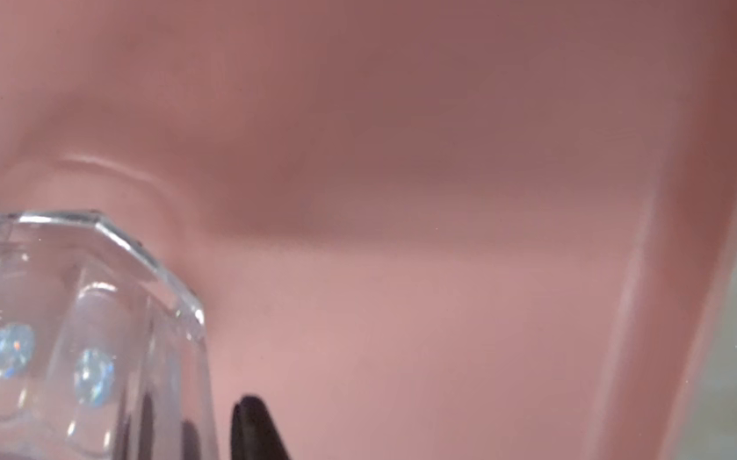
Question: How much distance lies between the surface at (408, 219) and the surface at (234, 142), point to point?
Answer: 0.039 m.

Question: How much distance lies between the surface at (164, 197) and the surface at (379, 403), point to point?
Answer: 0.068 m.

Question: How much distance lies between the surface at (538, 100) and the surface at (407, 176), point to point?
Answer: 0.028 m.

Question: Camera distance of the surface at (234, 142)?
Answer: 0.116 m.

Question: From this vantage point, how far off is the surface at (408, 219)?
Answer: 0.132 m.

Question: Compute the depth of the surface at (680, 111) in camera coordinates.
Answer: 0.131 m.

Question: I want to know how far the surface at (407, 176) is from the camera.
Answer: 0.127 m.

